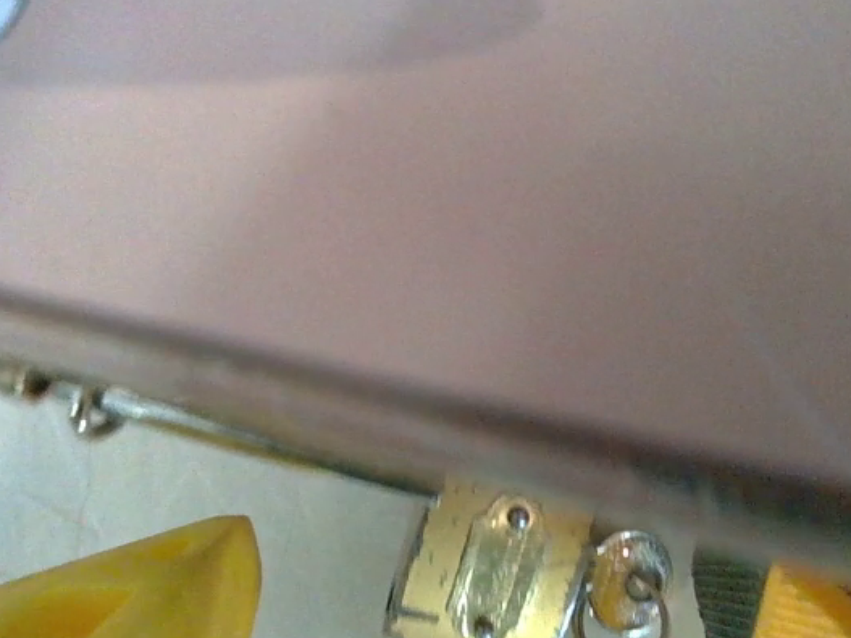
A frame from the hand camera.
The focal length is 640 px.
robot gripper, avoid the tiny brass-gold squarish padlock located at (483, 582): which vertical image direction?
Up.

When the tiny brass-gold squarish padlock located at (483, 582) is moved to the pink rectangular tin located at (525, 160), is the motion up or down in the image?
Up.

